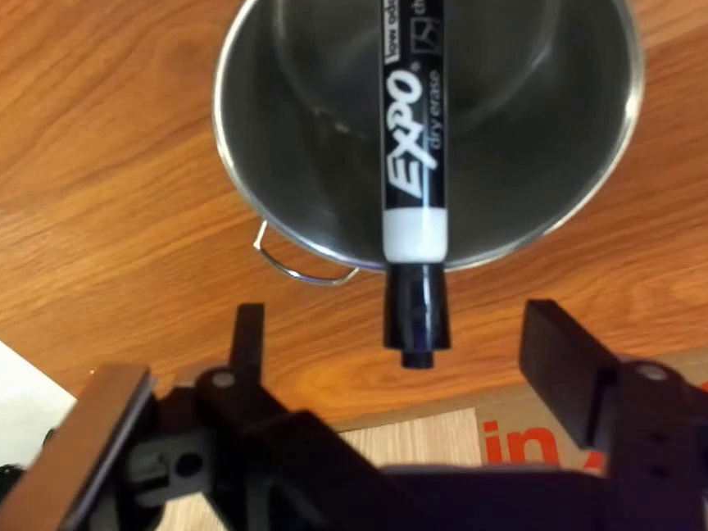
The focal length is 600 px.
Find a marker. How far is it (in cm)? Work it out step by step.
Location: (410, 324)
Edges: (383, 168), (445, 167)
Span in pixels = sqrt((445 - 383)**2 + (168 - 167)**2) = 62 px
Actual span ~ 1.6 cm
Distance = focal length * actual span / span in pixels = 600 * 1.6 / 62 = 15.5 cm
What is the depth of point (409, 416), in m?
0.334
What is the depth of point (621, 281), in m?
0.253
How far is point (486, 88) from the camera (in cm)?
20.2
